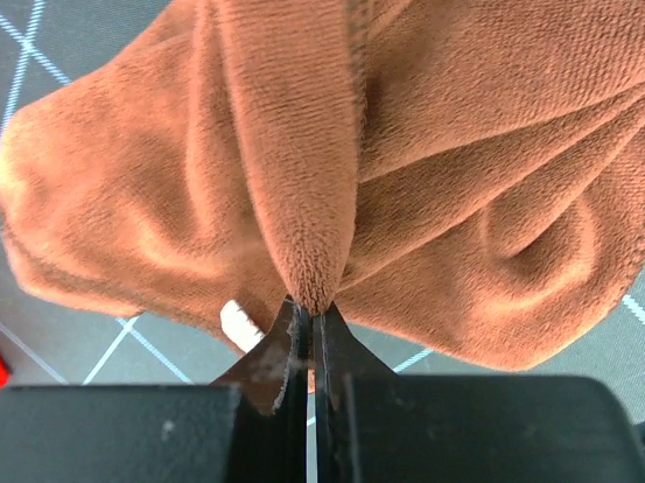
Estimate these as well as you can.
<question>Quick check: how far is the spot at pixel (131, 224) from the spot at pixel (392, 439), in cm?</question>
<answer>13.5 centimeters</answer>
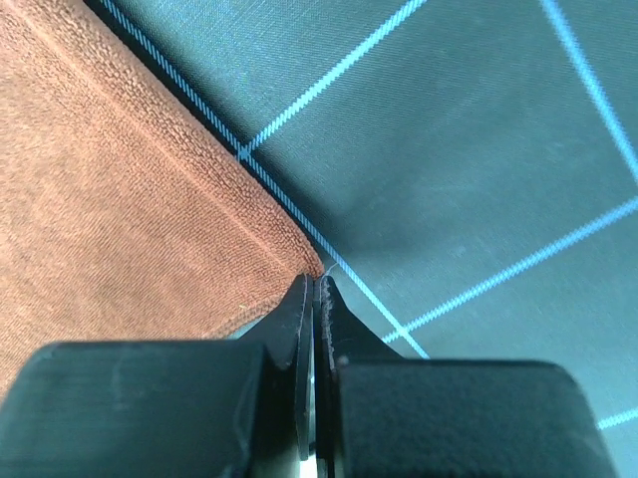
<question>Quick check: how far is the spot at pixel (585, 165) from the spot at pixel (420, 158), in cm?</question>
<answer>5.9 centimeters</answer>
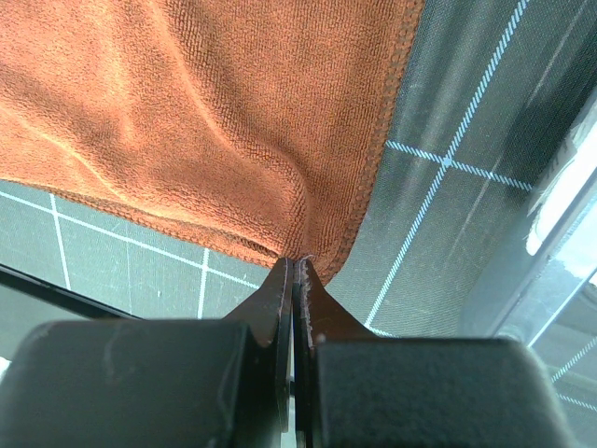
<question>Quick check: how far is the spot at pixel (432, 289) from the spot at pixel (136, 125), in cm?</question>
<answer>17.0 centimeters</answer>
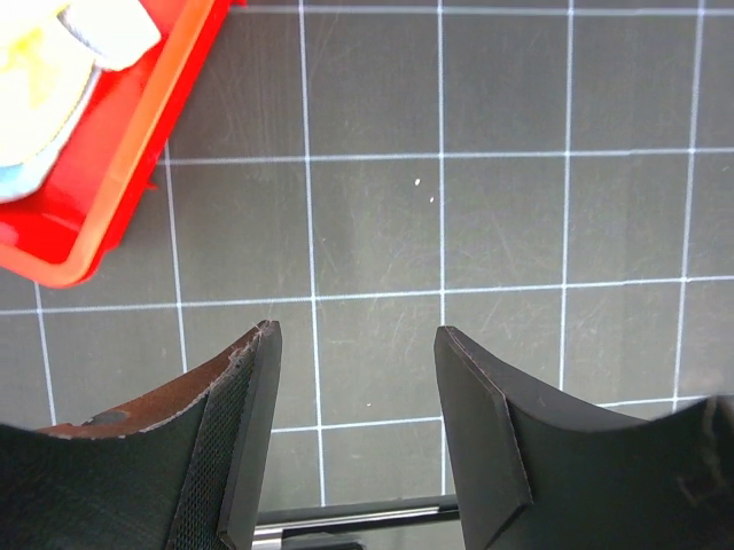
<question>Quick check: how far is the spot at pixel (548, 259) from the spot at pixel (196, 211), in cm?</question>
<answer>28.4 centimeters</answer>
